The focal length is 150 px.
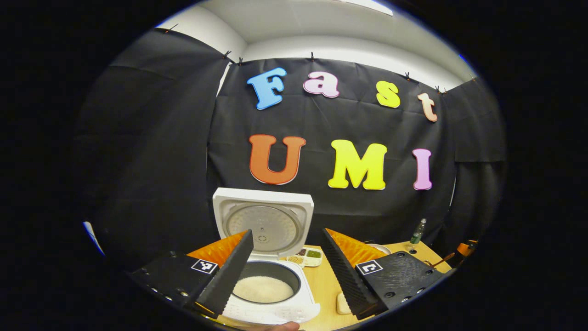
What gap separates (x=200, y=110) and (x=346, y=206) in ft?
3.35

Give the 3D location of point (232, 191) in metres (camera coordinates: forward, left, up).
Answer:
(0.292, 0.130, -0.059)

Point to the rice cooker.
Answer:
(271, 294)

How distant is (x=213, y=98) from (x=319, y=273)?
3.830 feet

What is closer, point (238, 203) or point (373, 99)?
point (238, 203)

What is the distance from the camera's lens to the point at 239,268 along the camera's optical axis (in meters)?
0.09

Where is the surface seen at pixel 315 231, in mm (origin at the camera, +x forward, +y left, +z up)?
(726, -124, -396)

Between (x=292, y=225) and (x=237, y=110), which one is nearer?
(x=292, y=225)

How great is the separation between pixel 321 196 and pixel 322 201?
0.03 meters

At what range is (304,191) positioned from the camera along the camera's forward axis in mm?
744

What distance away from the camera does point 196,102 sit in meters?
0.62

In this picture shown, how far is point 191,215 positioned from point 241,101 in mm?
828

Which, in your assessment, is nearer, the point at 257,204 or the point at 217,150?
the point at 257,204

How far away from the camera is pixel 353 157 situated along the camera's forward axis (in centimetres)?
73.2

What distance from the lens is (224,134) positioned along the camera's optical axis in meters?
0.77

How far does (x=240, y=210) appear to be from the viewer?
295 mm

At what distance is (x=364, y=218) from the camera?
2.280 ft

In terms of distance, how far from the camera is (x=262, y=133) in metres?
0.77
